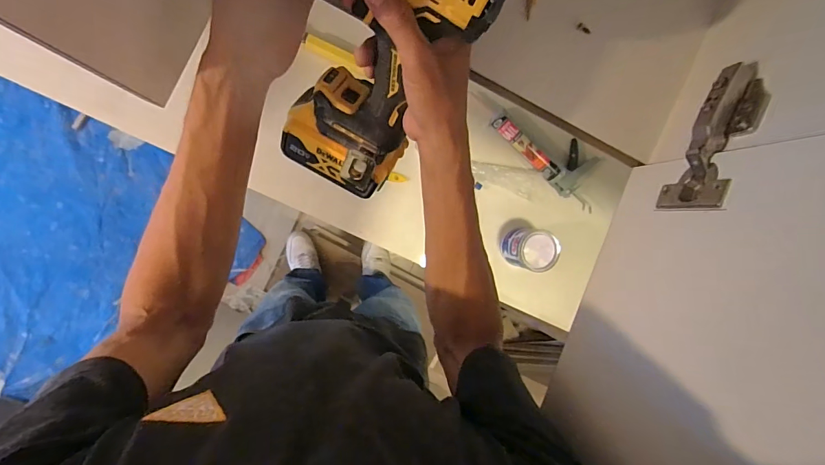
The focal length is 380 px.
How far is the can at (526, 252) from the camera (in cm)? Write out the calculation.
Opposite edges: (500, 249), (561, 249)
Physical size ≈ 15.7 cm
Size in the image = 561 - 500 = 61 px
Distance from the camera = focal length * physical size / size in the image = 380 * 15.7 / 61 = 97.8 cm
